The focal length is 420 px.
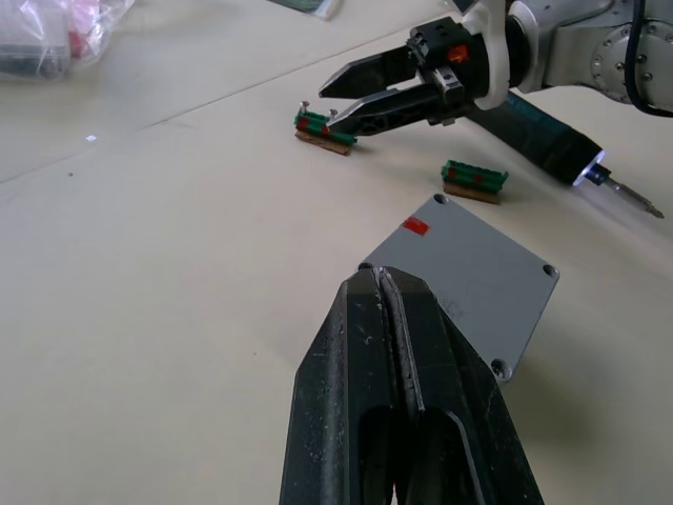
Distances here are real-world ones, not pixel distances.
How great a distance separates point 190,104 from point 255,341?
204 millimetres

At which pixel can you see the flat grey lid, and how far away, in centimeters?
(473,276), 18.5 centimeters

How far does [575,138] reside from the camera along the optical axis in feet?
1.11

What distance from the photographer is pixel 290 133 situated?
0.32 meters

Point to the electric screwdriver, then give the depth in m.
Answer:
[538, 134], 0.353 m

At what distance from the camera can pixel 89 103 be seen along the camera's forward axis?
0.29 metres

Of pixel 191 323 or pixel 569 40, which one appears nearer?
pixel 191 323

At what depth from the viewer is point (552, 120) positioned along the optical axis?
350 mm

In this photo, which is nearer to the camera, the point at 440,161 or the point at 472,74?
the point at 472,74

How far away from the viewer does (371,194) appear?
292 mm

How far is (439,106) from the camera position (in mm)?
282

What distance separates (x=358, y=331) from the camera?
2.67 inches

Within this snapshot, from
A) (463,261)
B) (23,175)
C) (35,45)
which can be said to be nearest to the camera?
(463,261)

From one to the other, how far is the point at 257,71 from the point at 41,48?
0.16 meters

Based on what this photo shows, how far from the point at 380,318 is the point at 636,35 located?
0.898 ft

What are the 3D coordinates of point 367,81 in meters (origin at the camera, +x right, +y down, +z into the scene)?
(0.022, -0.128, 0.311)

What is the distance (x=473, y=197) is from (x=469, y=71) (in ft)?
0.29

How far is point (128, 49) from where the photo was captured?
1.114 feet

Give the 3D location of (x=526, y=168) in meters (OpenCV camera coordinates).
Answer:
(0.166, -0.072, 0.362)
